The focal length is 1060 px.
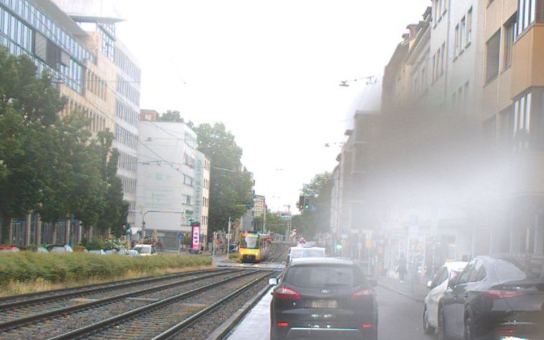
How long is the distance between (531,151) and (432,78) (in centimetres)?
2874

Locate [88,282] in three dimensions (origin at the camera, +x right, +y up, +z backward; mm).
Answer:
(-6797, -3986, -39464)

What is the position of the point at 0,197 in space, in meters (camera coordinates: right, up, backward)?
(-15.17, -1.49, -60.07)

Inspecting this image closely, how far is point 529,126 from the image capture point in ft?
88.7

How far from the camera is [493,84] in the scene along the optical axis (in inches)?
1529

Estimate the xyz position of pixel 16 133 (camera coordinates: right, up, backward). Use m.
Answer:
(-11.83, 1.57, -49.98)

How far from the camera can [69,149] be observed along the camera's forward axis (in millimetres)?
72269

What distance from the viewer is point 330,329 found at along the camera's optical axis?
643 inches

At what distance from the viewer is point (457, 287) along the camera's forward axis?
55.5ft

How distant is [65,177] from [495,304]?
59.0 meters

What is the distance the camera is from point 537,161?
1049 inches

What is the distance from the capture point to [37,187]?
60.7 meters

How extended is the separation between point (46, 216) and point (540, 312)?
5954cm

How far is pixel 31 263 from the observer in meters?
32.8

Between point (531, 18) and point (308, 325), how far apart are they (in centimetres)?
1433

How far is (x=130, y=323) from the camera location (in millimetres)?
22786
